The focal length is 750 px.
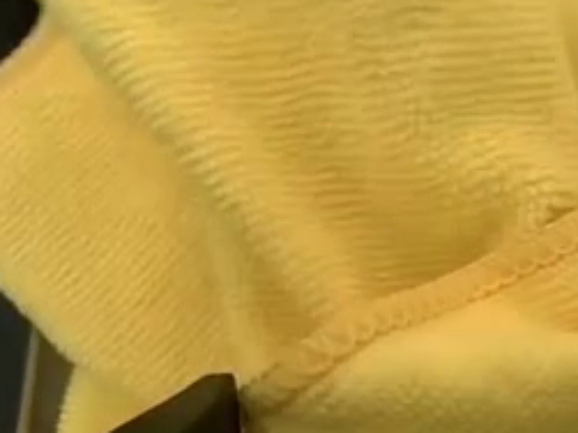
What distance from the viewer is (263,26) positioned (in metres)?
0.113

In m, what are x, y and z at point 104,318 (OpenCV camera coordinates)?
(-0.028, 0.016, 0.120)

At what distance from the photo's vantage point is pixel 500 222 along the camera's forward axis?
4.16 inches

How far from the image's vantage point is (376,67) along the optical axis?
4.33 inches

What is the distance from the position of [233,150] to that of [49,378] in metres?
0.163

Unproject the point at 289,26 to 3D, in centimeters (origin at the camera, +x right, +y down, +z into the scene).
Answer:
(0.0, -2.7, 11.2)

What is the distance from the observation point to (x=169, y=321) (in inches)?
4.67

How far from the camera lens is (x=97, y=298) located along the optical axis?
0.121 m

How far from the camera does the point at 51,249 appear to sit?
124 millimetres

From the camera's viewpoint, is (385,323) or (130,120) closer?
(385,323)

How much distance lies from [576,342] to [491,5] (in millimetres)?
50

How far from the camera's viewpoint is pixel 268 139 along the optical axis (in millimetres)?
113

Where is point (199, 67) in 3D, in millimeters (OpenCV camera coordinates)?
(-13, -21, 114)

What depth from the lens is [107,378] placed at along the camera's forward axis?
0.119 meters

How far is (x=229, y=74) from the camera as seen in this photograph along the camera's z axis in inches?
4.49

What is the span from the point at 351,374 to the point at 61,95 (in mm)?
69

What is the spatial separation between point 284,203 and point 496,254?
3.2cm

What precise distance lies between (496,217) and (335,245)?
0.024 metres

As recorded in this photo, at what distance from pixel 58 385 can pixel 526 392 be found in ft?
0.615
